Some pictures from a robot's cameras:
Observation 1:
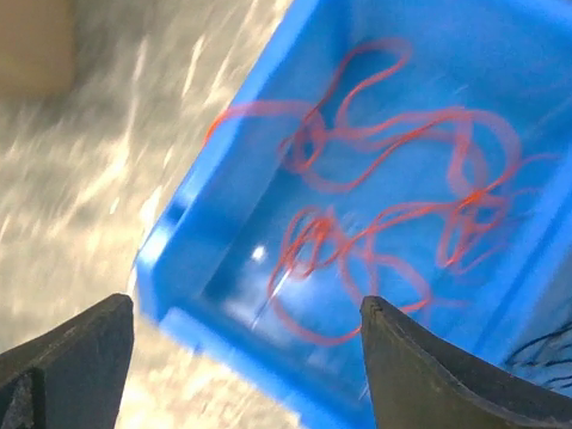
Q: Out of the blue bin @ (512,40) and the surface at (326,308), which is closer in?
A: blue bin @ (512,40)
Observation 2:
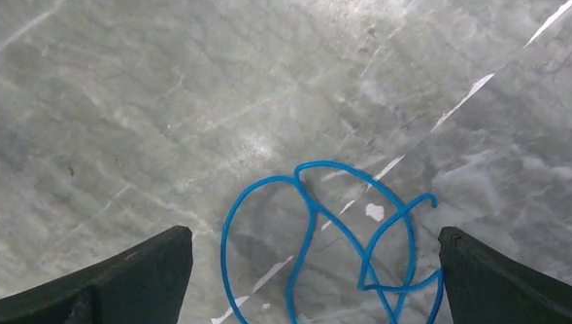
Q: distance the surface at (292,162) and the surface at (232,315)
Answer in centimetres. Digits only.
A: 7.2
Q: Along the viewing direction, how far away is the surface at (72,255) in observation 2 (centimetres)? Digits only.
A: 19.4
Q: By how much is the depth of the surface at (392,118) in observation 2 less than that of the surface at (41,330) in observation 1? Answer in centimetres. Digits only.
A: 21.8
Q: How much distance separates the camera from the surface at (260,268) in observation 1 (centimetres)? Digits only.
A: 34.5
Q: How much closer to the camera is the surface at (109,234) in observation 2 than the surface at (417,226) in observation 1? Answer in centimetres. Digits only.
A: 14.9
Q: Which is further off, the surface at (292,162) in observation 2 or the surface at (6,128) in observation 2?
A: surface at (6,128) in observation 2
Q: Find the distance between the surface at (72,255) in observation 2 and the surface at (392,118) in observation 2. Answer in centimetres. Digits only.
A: 15.1
